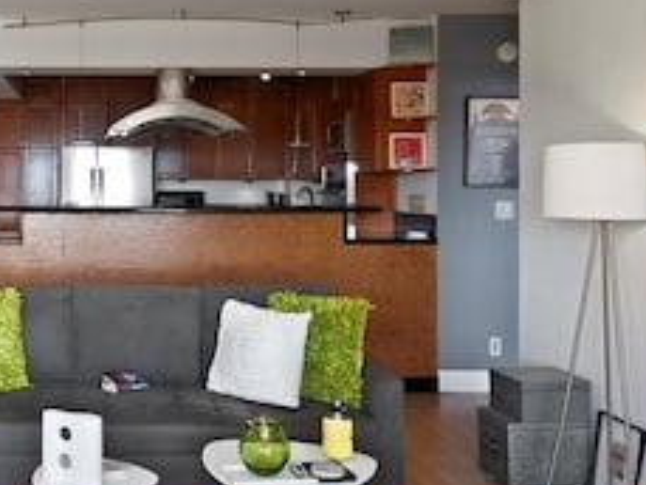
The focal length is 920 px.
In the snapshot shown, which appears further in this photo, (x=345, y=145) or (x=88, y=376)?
(x=345, y=145)

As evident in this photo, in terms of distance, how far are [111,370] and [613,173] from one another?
7.63 ft

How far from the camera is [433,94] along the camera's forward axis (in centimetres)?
669

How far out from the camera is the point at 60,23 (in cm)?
616

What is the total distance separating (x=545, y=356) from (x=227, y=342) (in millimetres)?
1718

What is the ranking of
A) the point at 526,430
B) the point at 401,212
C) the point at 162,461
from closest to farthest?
the point at 162,461 → the point at 526,430 → the point at 401,212

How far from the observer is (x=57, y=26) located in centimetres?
618

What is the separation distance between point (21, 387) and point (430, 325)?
3239 mm

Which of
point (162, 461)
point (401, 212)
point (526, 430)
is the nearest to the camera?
point (162, 461)

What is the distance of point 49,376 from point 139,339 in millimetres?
471

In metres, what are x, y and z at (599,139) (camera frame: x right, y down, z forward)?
(1.20, -0.48, 4.56)

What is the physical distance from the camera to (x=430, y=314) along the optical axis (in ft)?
21.4

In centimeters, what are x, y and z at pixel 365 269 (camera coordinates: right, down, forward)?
(24, 17, 629)

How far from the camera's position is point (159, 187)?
8358mm

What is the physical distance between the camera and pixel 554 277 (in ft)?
16.3

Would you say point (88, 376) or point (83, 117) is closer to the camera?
point (88, 376)

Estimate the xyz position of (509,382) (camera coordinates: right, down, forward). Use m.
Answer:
(0.82, 0.64, 4.68)

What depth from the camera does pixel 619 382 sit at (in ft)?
14.6

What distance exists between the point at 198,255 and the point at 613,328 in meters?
2.37

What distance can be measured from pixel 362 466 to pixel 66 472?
0.99 meters

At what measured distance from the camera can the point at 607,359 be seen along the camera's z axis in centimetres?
439

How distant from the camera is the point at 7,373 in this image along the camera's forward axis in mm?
3970
